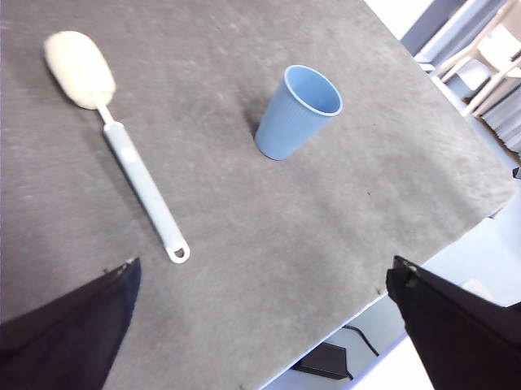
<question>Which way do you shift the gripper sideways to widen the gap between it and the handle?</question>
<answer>right</answer>
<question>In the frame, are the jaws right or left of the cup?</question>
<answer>left</answer>
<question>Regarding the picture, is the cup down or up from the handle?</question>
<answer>up</answer>
